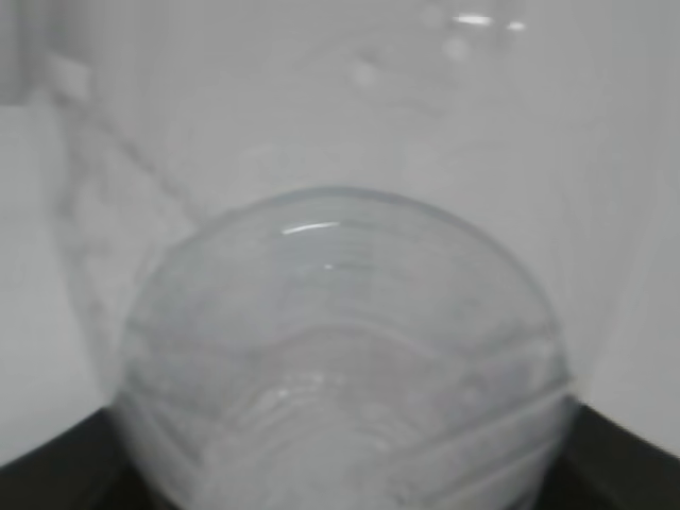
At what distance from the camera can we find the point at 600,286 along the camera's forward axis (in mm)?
346

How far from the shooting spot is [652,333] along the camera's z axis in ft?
1.085

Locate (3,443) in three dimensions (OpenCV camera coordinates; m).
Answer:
(-0.213, 0.131, 0.330)

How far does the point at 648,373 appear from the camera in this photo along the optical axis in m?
0.336

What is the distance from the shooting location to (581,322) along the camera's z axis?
353 millimetres

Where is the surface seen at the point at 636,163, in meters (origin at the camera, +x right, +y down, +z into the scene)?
(0.187, -0.046, 0.334)

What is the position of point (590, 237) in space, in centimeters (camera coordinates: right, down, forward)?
(16.3, 0.1, 34.5)

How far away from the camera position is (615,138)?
33.7cm

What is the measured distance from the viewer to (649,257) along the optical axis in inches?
12.93

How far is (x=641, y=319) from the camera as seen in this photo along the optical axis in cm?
33.4

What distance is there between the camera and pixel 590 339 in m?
0.354

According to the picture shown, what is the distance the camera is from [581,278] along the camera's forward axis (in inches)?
13.72

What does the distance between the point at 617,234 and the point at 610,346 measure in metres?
0.075
